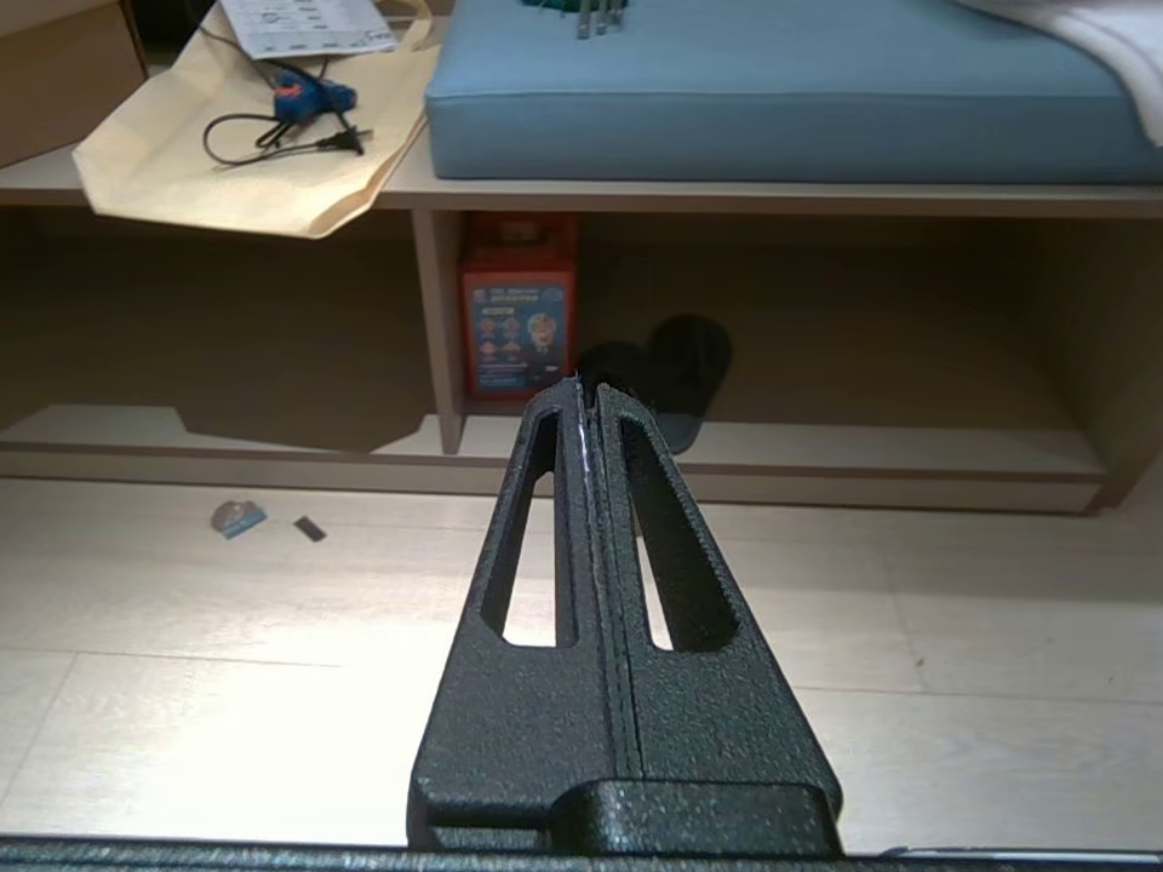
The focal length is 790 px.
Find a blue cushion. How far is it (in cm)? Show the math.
Position in the image: (742, 89)
Edge pixels: (428, 91), (1126, 91)
Apparent span = 1126 - 428 = 698 px
Physical span ~ 60.3 cm
Depth = focal length * physical span / apparent span = 790 * 60.3 / 698 = 68.2 cm
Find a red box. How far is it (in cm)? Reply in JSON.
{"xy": [521, 244], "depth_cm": 98.1}
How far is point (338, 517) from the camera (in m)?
1.024
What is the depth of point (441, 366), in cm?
89.8
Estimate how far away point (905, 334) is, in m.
1.139
